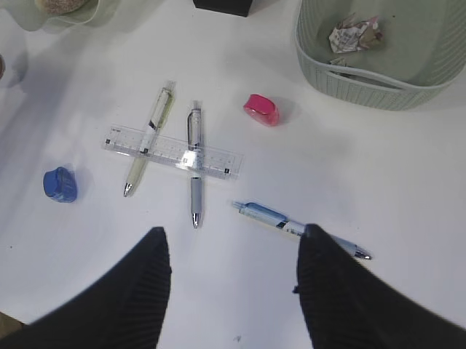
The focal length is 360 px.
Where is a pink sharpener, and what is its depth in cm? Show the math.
Location: (259, 107)
Endpoints: (246, 102), (279, 118)
Apparent size = √((279 - 246)² + (118 - 102)²) = 37 px
True size ≈ 4.0 cm
Distance = focal length × true size / apparent size = 360 × 4.0 / 37 = 38.9 cm
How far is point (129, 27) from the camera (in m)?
0.475
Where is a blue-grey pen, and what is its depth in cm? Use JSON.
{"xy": [253, 210], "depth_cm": 37.9}
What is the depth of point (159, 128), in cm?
43.0
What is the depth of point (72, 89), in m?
0.467
